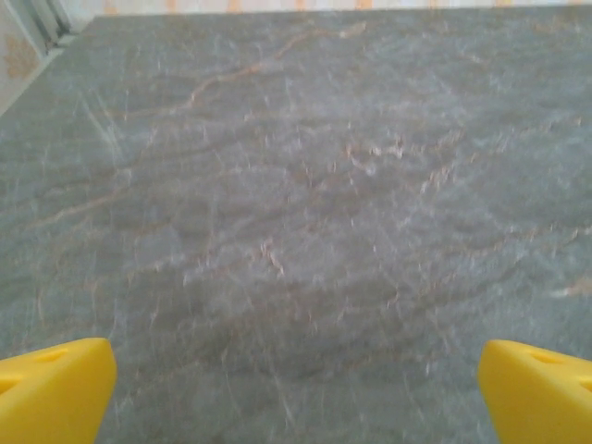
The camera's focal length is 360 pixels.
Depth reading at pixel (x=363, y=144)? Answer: 23.9 cm
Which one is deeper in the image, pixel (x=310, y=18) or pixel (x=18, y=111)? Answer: pixel (x=310, y=18)
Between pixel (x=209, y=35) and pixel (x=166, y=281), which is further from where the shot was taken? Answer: pixel (x=209, y=35)
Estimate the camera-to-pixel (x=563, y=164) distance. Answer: 21.9 cm
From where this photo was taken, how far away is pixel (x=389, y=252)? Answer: 18.7 cm
